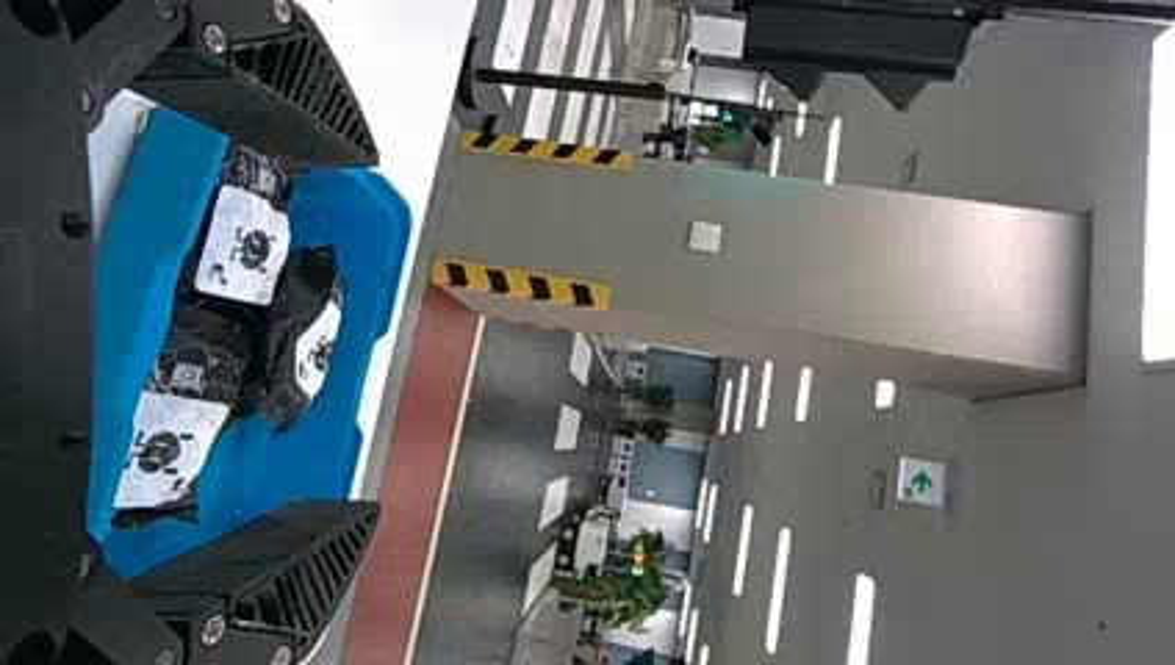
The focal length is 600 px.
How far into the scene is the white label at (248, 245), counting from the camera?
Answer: It's about 37.3 centimetres away.
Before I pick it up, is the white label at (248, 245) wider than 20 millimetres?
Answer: yes
